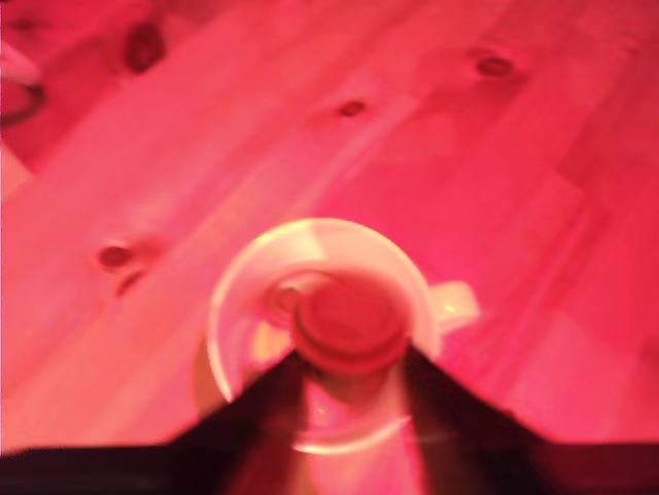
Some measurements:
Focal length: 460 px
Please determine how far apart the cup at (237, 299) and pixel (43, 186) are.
15.5 centimetres

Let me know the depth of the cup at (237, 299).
17.2 centimetres

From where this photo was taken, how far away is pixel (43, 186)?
25.3 centimetres

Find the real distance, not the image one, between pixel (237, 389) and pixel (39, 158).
19.2 centimetres

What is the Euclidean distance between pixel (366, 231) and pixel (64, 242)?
16.6 centimetres

